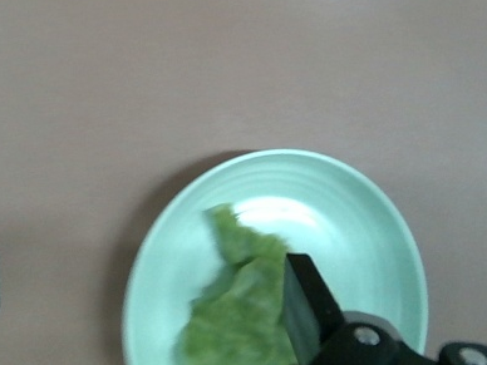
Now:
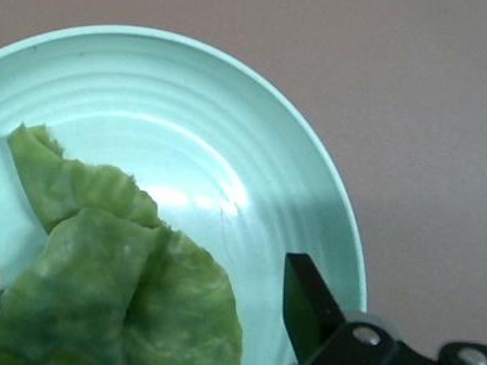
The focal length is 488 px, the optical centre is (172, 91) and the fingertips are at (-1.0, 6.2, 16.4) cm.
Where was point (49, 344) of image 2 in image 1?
[238, 333]
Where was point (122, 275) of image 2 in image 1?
[278, 297]
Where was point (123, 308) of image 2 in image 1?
[278, 315]
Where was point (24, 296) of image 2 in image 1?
[225, 306]
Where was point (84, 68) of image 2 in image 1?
[254, 169]
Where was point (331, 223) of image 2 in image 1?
[404, 264]
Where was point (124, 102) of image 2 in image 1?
[276, 187]
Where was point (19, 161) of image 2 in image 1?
[220, 227]
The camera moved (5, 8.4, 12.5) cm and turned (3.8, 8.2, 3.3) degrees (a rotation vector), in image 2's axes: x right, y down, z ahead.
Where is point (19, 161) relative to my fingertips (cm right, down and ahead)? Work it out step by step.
In image 1: (220, 227)
Lens distortion: small
Without the rotation = (220, 227) rotated by (-3.8, -8.2, -3.3) degrees = (159, 261)
Disparity in x = 159 - 19 = 140 px
Pixels from centre = 159 - 172 = -13 px
Depth = (focal length * move right - pixels from centre * move ahead) / disparity = (488 * 5 - (-13) * 12.5) / 140 = (2440 - (-162.5)) / 140 = 2602.5 / 140 = 18.6 cm
Right of the camera = (x - centre x) * depth / focal length = (19 - 172) * 18.6 / 488 = -5.8 cm
Down from the camera = (y - centre y) * depth / focal length = (161 - 91) * 18.6 / 488 = 2.7 cm
Offset = (right, down, depth) - fingertips = (-5.8, 2.7, 18.6) - (-1.0, 6.2, 16.4) = (-4.8, -3.5, 2.2) cm
If I closed now, would that point be between the fingertips? no
